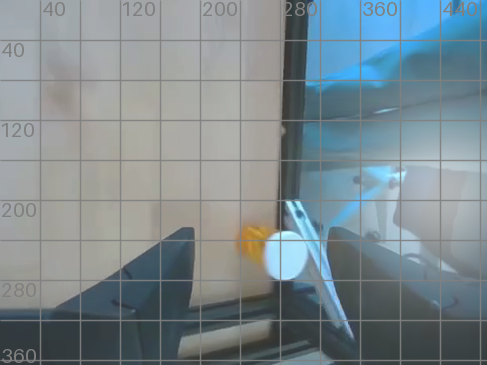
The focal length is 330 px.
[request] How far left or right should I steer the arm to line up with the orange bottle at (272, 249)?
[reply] 2.8 centimeters to the right
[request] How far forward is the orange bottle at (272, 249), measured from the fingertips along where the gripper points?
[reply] 16.2 centimeters
